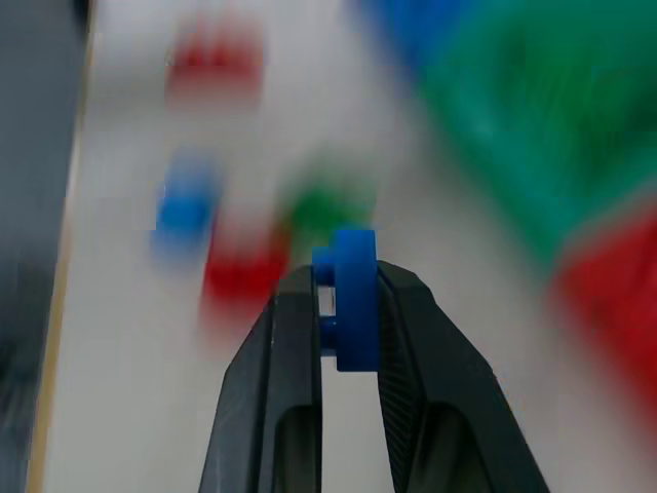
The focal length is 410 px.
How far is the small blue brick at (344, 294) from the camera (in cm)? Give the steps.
Real size ≈ 3.1 cm
Endpoints: (344, 230), (346, 371)
Size in the image = √((346 − 344)² + (371 − 230)²) = 141 px
Depth = focal length × real size / size in the image = 410 × 3.1 / 141 = 9.0 cm
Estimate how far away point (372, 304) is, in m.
0.088
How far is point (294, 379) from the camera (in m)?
0.062
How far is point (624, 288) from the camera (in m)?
0.128
